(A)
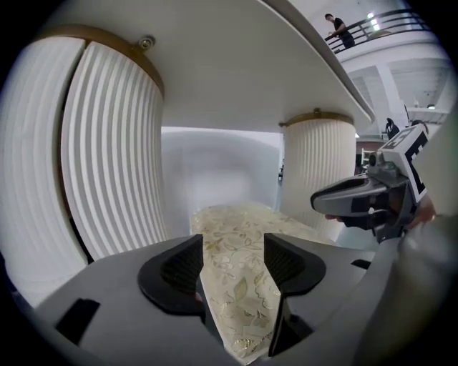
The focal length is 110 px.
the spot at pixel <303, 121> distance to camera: 28.2cm
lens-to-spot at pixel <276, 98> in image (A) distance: 21.5cm
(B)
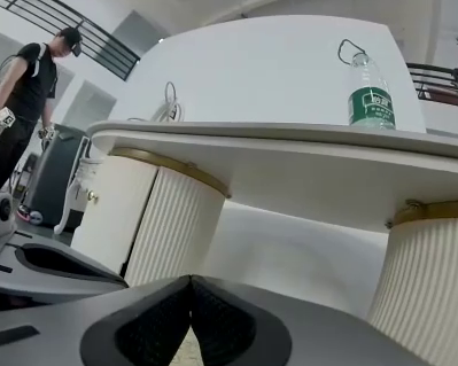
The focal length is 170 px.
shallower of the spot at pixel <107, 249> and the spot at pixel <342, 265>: the spot at pixel <107, 249>
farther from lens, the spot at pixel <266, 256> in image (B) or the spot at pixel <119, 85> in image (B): the spot at pixel <119, 85> in image (B)
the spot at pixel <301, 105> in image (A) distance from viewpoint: 21.9cm
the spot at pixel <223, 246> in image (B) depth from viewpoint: 74.4cm
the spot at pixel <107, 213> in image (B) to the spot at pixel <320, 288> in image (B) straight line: 70.2cm
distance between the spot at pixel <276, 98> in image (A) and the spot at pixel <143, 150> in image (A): 29.6cm
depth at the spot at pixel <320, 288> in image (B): 53.8cm
